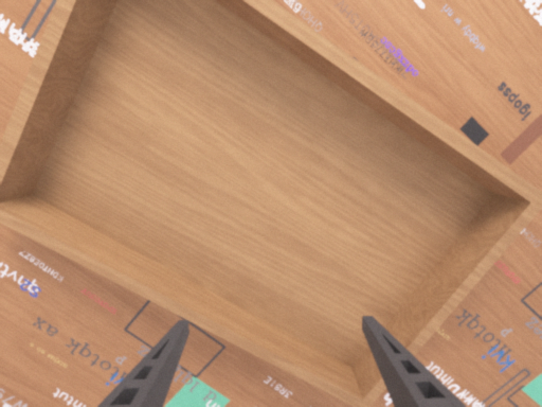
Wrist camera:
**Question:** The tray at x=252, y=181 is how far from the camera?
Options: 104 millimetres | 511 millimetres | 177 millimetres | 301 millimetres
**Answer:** 177 millimetres

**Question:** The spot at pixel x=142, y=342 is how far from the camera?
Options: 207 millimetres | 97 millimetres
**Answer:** 207 millimetres

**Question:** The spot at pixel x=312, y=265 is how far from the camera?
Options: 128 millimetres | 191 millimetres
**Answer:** 191 millimetres

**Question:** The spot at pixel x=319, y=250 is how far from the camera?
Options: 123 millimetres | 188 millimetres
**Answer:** 188 millimetres

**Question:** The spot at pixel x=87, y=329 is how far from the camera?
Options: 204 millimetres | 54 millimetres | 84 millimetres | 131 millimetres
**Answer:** 204 millimetres

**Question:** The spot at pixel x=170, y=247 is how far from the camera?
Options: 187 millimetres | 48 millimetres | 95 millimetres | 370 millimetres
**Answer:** 187 millimetres

